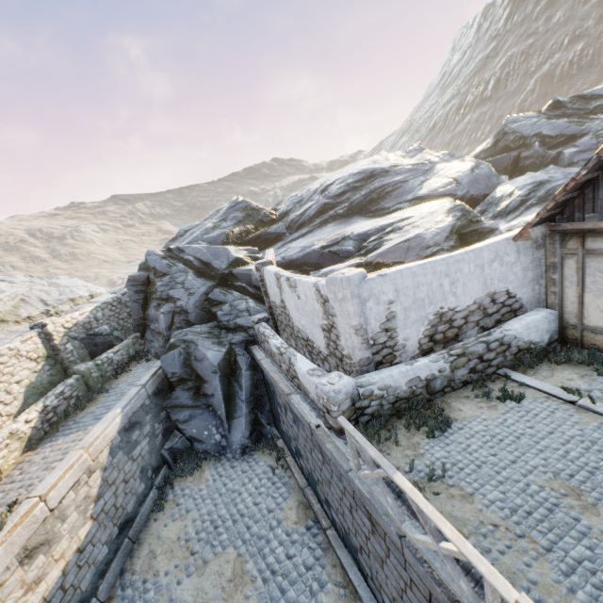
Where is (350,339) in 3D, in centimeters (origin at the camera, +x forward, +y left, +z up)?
(667, -107, -84)

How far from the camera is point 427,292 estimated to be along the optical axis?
267 inches

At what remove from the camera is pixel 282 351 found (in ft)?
30.0

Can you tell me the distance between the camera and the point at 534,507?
14.0 ft

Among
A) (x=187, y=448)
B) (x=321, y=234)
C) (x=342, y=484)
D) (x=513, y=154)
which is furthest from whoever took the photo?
(x=513, y=154)

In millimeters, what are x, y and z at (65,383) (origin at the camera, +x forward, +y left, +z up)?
(11031, 8635, -3016)

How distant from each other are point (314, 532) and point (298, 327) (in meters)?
5.61

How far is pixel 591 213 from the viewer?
19.1ft

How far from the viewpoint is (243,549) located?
8.05 meters

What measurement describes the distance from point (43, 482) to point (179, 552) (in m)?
4.01

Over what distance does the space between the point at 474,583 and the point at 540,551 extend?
38.0 inches

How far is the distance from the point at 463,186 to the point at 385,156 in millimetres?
8469

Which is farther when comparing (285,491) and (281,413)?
(281,413)

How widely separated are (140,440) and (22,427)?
337cm

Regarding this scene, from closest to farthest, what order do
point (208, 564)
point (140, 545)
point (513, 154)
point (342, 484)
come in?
1. point (342, 484)
2. point (208, 564)
3. point (140, 545)
4. point (513, 154)

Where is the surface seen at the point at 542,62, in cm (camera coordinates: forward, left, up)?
(6931, -5534, 5491)

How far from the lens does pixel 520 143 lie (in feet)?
67.6

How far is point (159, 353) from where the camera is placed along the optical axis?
1351cm

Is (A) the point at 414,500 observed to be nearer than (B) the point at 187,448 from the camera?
Yes

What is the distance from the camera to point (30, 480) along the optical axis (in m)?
7.78

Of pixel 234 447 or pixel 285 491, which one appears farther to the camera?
pixel 234 447

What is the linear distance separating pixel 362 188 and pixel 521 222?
32.0ft

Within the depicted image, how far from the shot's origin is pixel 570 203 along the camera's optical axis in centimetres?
601
